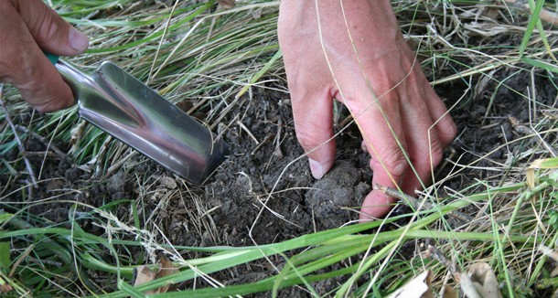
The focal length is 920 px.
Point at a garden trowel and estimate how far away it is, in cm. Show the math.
Pixel: (144, 121)
Endpoints: (47, 55), (215, 166)
Apparent size = sqrt((215 - 47)^2 + (166 - 55)^2) = 201 px
Actual size ≈ 15.5 cm
Distance = focal length * actual size / apparent size = 920 * 15.5 / 201 = 70.9 cm
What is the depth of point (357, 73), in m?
0.647
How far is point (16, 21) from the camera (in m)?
0.638
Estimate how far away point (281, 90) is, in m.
0.744
